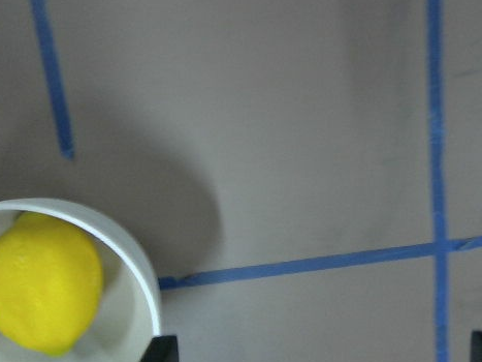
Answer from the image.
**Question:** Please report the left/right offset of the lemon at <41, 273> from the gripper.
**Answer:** Left by 15.3 centimetres.

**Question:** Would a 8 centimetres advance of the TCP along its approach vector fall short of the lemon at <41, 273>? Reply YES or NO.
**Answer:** YES.

